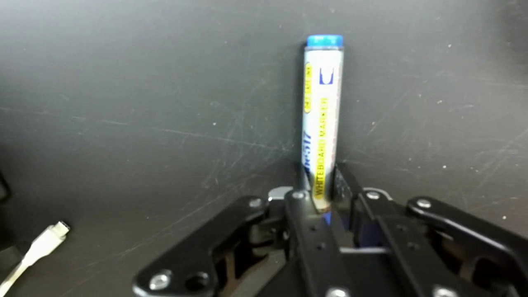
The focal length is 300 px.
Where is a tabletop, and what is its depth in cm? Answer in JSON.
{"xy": [165, 82], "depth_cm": 16.3}
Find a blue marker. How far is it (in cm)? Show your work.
Location: (322, 115)
Edge pixels: (302, 121), (337, 124)
Apparent span = sqrt((337 - 302)^2 + (124 - 121)^2) = 35 px
Real span ≈ 1.8 cm
Distance = focal length * real span / apparent span = 300 * 1.8 / 35 = 15.4 cm
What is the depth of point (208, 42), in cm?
15.7
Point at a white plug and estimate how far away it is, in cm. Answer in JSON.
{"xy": [44, 243], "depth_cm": 18.1}
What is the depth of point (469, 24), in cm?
15.7
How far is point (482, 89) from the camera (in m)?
0.167
